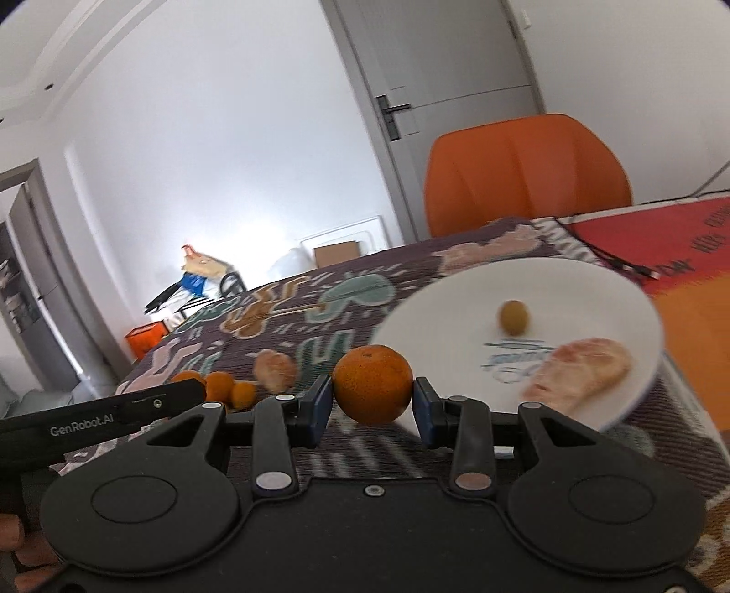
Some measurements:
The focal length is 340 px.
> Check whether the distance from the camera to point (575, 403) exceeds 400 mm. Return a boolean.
false
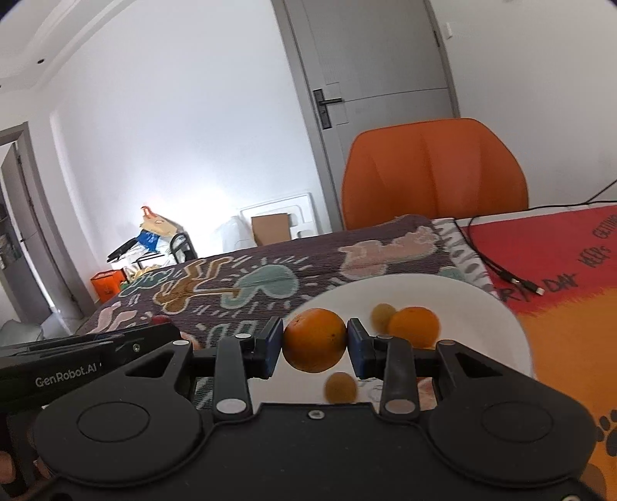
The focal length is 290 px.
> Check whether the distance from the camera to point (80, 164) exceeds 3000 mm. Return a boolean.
false
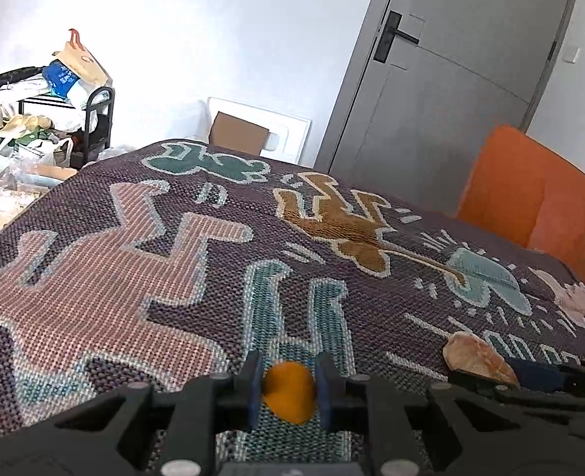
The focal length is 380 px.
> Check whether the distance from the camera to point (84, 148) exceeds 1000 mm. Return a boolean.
true
